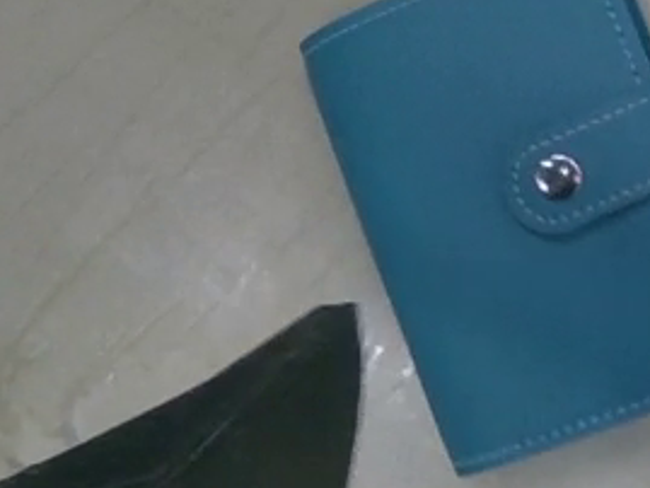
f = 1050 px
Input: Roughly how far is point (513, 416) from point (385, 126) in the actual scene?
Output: About 6.9 centimetres, straight-line.
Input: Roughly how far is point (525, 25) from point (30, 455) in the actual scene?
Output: About 17.5 centimetres, straight-line.
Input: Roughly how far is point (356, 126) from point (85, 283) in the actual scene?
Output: About 9.3 centimetres, straight-line.
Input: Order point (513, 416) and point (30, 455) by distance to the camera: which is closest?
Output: That's point (513, 416).
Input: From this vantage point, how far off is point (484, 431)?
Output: Depth: 23.0 centimetres.
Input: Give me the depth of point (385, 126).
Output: Close to 23.5 centimetres.
